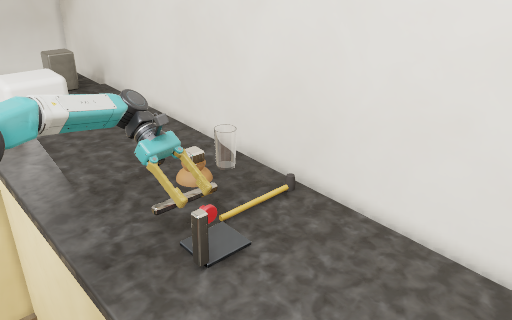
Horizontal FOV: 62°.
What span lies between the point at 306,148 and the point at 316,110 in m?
0.13

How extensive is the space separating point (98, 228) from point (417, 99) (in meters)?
0.81

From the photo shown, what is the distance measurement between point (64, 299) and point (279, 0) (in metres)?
1.05

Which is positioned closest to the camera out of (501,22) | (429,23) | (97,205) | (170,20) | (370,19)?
(501,22)

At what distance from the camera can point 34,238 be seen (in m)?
1.33

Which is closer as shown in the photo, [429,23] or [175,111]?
[429,23]

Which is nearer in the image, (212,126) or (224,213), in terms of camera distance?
(224,213)

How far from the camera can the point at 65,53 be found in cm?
194.5

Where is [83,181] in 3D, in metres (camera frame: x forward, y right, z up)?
(1.254, -0.506, -0.063)

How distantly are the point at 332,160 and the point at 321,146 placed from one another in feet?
0.17

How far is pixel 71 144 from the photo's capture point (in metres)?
1.48

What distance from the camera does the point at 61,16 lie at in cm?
238.9

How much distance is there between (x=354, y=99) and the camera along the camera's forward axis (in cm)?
107.9

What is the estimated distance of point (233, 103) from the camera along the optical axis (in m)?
1.45

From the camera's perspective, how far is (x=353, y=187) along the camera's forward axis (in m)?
1.16

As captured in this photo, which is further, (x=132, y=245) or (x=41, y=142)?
(x=41, y=142)

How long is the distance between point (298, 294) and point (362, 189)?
0.39 m

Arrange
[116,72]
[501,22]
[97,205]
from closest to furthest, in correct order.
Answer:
[501,22] < [97,205] < [116,72]

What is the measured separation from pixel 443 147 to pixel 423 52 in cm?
21.1

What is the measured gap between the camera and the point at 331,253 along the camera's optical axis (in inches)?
38.76

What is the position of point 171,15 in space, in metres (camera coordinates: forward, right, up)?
(1.579, -0.312, 0.533)

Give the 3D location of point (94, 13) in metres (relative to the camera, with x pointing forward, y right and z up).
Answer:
(2.062, -0.779, 0.706)

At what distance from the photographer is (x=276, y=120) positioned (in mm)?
1317
